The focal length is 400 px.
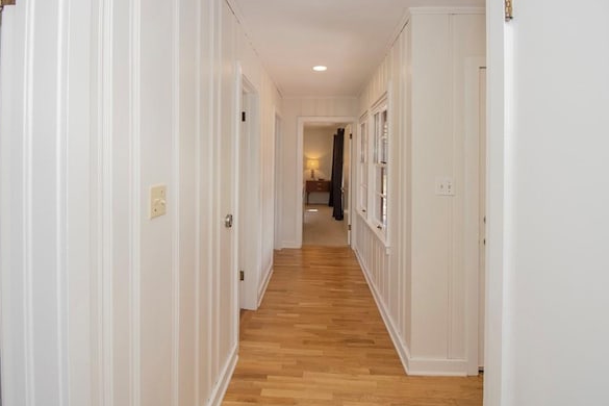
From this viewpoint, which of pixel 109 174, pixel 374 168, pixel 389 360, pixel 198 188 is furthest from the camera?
pixel 374 168

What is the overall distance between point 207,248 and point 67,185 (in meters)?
1.17

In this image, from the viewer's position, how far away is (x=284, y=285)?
451cm

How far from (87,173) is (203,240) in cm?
103

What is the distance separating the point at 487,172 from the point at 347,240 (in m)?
6.11

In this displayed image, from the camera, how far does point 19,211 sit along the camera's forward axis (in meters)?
0.86

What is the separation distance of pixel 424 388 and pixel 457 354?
37 cm

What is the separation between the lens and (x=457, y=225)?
2671mm

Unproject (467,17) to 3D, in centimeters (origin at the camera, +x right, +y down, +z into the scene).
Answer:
(104, -119, 260)

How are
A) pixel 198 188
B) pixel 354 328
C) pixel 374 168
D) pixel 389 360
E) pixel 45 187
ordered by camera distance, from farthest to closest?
pixel 374 168
pixel 354 328
pixel 389 360
pixel 198 188
pixel 45 187

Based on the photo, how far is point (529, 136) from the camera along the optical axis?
0.98m

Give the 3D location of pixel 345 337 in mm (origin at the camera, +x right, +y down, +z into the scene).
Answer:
(320, 1070, 3185)

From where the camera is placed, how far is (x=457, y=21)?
261 cm

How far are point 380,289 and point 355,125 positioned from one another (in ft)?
9.95

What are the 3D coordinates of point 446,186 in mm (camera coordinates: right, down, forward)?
(927, -105, 2658)

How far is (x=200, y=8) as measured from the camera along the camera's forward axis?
185cm

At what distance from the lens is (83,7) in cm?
92

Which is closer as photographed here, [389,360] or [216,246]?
[216,246]

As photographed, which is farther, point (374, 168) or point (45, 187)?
point (374, 168)

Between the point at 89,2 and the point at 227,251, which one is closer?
the point at 89,2

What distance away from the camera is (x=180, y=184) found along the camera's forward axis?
5.26ft

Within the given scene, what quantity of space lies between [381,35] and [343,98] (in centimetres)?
299

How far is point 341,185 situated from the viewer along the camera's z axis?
10612mm
